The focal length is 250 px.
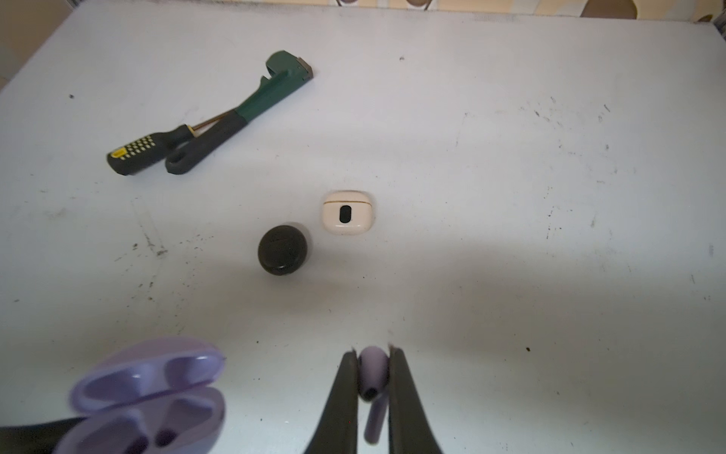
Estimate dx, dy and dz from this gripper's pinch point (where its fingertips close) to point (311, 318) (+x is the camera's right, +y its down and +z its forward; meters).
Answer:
(-0.058, 0.039, 0.152)

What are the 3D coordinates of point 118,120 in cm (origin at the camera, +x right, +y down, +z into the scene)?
(-34.8, -12.8, 34.9)

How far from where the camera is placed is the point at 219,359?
0.114 m

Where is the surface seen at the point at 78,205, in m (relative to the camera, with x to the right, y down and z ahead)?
(-0.344, -0.016, 0.298)

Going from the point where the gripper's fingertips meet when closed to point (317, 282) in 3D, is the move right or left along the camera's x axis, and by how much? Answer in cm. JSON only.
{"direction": "left", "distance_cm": 5.4}

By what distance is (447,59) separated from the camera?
0.395m

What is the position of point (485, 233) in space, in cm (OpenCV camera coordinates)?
(12.5, 1.4, 28.0)

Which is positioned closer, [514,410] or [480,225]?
[514,410]

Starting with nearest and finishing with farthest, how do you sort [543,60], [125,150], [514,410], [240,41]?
[514,410] < [125,150] < [543,60] < [240,41]

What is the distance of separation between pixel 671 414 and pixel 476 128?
0.317m

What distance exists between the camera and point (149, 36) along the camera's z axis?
424mm

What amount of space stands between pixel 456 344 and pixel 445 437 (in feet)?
0.224

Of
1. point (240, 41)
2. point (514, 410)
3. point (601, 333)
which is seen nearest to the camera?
point (514, 410)

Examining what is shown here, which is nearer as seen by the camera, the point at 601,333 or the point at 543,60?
the point at 601,333

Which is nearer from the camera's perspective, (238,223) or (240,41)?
(238,223)

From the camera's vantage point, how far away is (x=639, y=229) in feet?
0.919

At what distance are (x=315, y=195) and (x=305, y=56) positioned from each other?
0.240 m

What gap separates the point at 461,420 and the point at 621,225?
0.858 feet

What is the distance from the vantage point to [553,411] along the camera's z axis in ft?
0.708

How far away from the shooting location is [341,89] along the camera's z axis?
37.0cm

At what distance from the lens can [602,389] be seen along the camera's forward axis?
222mm

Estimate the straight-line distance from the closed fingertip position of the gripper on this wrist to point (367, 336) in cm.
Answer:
15.5

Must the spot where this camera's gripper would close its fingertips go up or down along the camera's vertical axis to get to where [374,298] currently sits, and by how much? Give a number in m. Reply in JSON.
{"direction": "down", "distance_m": 0.023}

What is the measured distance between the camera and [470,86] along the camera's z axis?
1.215 ft

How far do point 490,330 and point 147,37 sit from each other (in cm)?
64.4

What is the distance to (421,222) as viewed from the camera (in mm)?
285

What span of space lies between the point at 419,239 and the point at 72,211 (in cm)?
40.1
